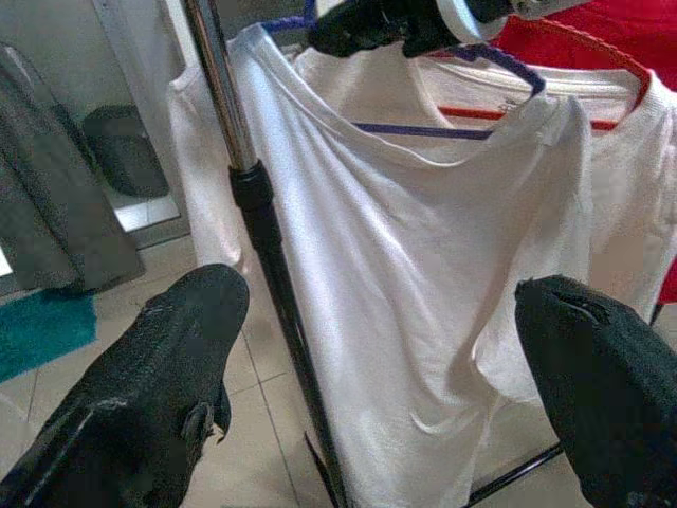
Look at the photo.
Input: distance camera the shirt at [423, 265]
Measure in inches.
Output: 17.3
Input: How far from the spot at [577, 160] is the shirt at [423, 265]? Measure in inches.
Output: 6.6
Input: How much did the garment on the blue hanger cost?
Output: The photo can't show what the garment cost.
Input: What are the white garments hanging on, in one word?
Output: Hangers
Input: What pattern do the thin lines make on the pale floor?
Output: The thin lines form a grid of tiles.
